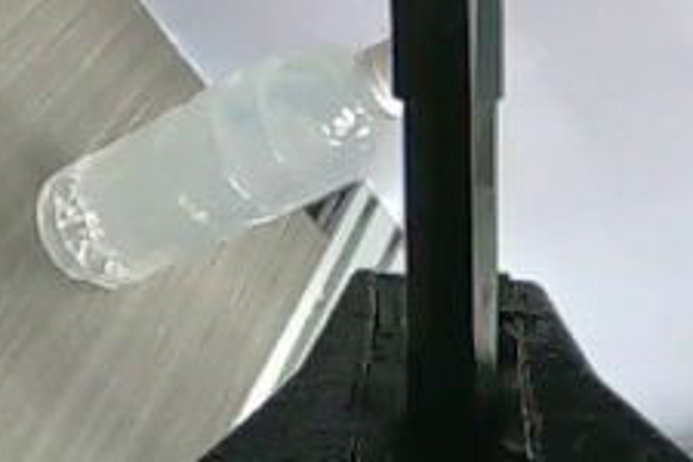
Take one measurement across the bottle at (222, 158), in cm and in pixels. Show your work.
Physical size ~ 5.9 cm
Edges: (196, 99), (251, 223)
Size in pixels = sqrt((251 - 196)**2 + (223 - 99)**2) = 136 px
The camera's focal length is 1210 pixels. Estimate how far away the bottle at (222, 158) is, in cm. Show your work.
Depth = focal length * physical size / size in pixels = 1210 * 5.9 / 136 = 52.5 cm
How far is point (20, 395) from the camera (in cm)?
52.9
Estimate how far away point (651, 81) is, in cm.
70.0
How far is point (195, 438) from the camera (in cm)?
60.5
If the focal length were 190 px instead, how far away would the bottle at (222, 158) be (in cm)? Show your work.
Depth = focal length * physical size / size in pixels = 190 * 5.9 / 136 = 8.2 cm
